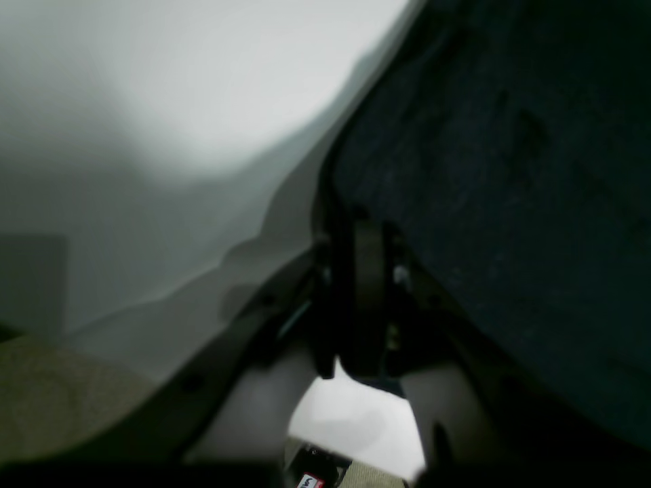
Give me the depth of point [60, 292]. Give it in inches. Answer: 4.7 in.
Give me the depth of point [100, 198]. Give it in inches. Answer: 4.7 in.
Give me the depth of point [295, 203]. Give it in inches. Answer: 5.0 in.
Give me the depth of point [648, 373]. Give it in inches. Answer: 5.9 in.
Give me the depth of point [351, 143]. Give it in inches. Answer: 4.9 in.
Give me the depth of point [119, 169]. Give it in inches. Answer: 4.7 in.
